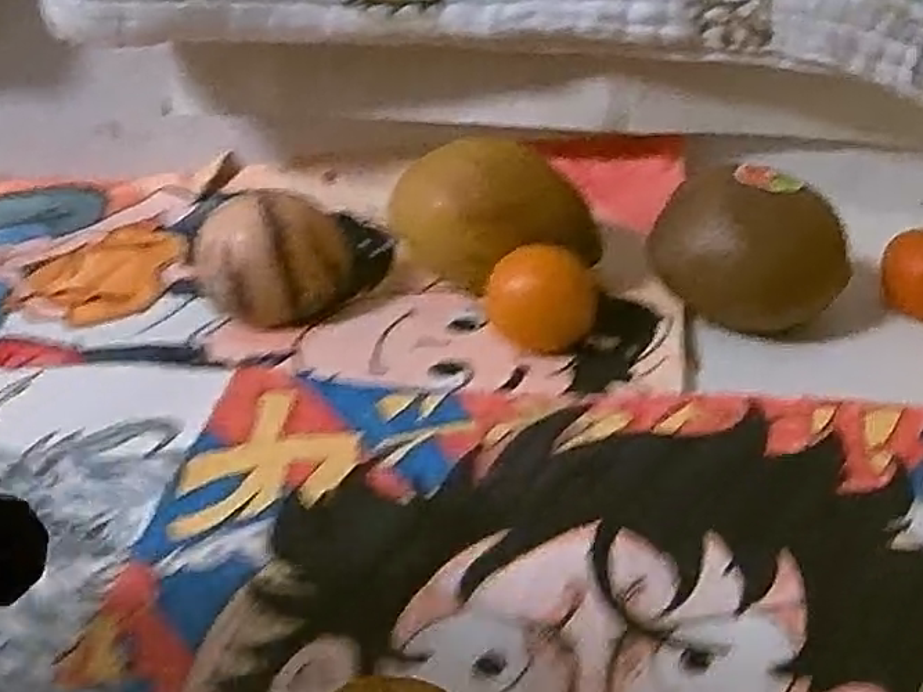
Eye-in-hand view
Printed on a clear overhead transparency and flipped over, which side of the kiwi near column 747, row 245 would the small orange near column 540, row 295 show up on, left or right?
right
From the camera's view, which side of the small orange near column 540, row 295 faces away from the kiwi, left or right, so a sideways reach there won't hit the kiwi?
left
